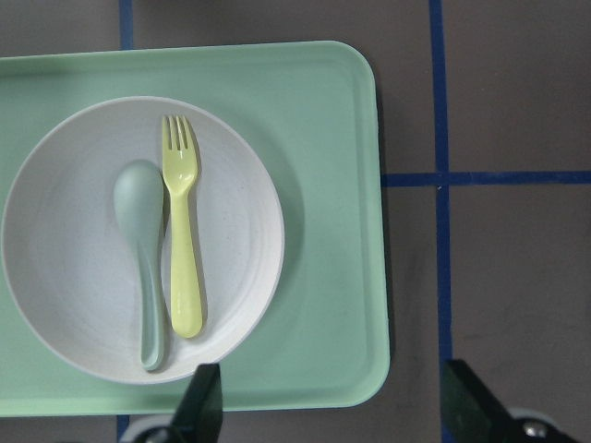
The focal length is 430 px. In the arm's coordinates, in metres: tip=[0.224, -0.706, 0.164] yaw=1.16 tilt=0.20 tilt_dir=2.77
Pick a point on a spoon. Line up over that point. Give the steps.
Spoon: at (138, 193)
Spot straight below the gripper: (318, 321)
Gap right in the image ≈ -0.126 m
Gap up in the image ≈ 0.096 m
Image right, in the arm's axes = (cos(yaw), sin(yaw)) = (cos(1.16), sin(1.16)) = (0.399, 0.917)
Image up, in the arm's axes = (-sin(yaw), cos(yaw)) = (-0.917, 0.399)
Move = gap right × image right + gap up × image up = -0.126 × (0.399, 0.917) + 0.096 × (-0.917, 0.399) = (-0.138, -0.077) m
Target = tip + move = (0.224, -0.706) + (-0.138, -0.077) = (0.086, -0.783) m
Length of the move = √((-0.138)² + (-0.077)²) = 0.158 m
Lined up before moving (within 0.02 m)? 0.158 ≥ 0.02, so no
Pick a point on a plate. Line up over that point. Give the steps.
Plate: at (70, 272)
Spot straight below the gripper: (318, 321)
Gap right in the image ≈ -0.183 m
Gap up in the image ≈ 0.040 m
Image right, in the arm's axes = (cos(yaw), sin(yaw)) = (cos(1.16), sin(1.16)) = (0.399, 0.917)
Image up, in the arm's axes = (-sin(yaw), cos(yaw)) = (-0.917, 0.399)
Move = gap right × image right + gap up × image up = -0.183 × (0.399, 0.917) + 0.040 × (-0.917, 0.399) = (-0.110, -0.152) m
Target = tip + move = (0.224, -0.706) + (-0.110, -0.152) = (0.114, -0.858) m
Length of the move = √((-0.110)² + (-0.152)²) = 0.188 m
Lined up before moving (within 0.02 m)? 0.188 ≥ 0.02, so no
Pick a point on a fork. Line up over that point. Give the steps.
Fork: at (179, 156)
Spot straight below the gripper: (318, 321)
Gap right in the image ≈ -0.098 m
Gap up in the image ≈ 0.123 m
Image right, in the arm's axes = (cos(yaw), sin(yaw)) = (cos(1.16), sin(1.16)) = (0.399, 0.917)
Image up, in the arm's axes = (-sin(yaw), cos(yaw)) = (-0.917, 0.399)
Move = gap right × image right + gap up × image up = -0.098 × (0.399, 0.917) + 0.123 × (-0.917, 0.399) = (-0.152, -0.041) m
Target = tip + move = (0.224, -0.706) + (-0.152, -0.041) = (0.072, -0.747) m
Length of the move = √((-0.152)² + (-0.041)²) = 0.157 m
Lined up before moving (within 0.02 m)? 0.157 ≥ 0.02, so no
